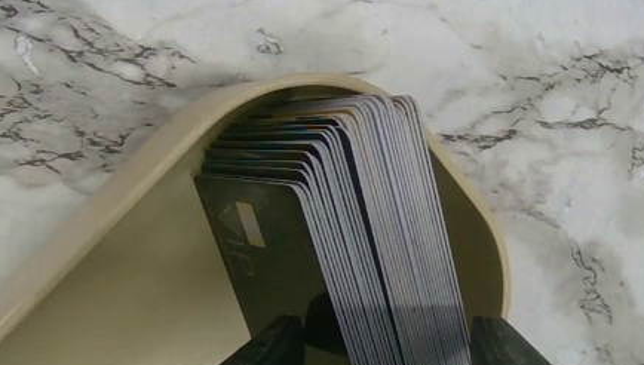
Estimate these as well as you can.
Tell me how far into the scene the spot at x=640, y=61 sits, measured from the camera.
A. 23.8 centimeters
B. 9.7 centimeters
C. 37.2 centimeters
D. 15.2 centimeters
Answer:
A
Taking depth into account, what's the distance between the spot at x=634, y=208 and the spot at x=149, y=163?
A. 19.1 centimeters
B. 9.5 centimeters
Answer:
A
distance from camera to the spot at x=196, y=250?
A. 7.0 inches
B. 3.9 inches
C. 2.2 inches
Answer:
A
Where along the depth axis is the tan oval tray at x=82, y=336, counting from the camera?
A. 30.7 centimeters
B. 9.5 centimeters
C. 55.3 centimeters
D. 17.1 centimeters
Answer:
D
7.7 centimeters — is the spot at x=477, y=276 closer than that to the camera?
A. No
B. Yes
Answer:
A
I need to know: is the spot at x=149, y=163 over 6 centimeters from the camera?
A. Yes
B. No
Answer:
A
